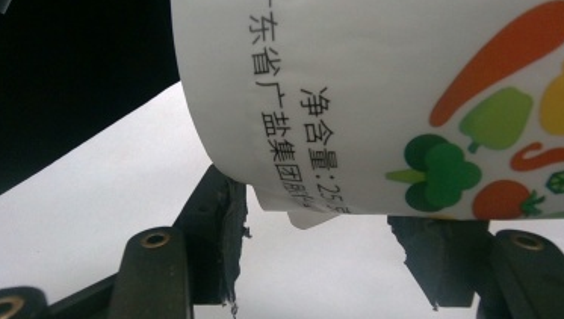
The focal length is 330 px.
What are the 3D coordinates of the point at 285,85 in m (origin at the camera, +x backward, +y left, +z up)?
(-0.058, -0.001, 0.013)

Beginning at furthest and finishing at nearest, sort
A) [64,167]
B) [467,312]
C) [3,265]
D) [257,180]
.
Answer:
[64,167] > [3,265] > [467,312] > [257,180]

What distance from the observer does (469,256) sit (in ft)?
0.23

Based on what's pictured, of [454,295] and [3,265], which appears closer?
[454,295]

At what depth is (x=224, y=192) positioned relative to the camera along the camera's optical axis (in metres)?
0.08

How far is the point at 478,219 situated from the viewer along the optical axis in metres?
0.07

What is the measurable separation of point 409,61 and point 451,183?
0.081ft

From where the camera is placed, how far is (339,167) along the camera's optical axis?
6.3 cm

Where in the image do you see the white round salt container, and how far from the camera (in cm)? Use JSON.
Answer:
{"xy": [392, 94], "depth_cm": 5.4}

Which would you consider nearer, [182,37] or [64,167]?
[182,37]

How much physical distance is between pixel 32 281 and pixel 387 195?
0.901ft

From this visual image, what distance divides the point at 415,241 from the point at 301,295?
124 millimetres

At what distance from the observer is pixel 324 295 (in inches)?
7.39

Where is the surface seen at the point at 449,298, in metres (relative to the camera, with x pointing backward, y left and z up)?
(-0.076, -0.039, -0.033)

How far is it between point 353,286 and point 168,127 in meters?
0.31

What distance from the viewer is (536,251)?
0.06 meters

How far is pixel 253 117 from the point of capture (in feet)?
0.20

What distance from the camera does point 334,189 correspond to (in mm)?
67
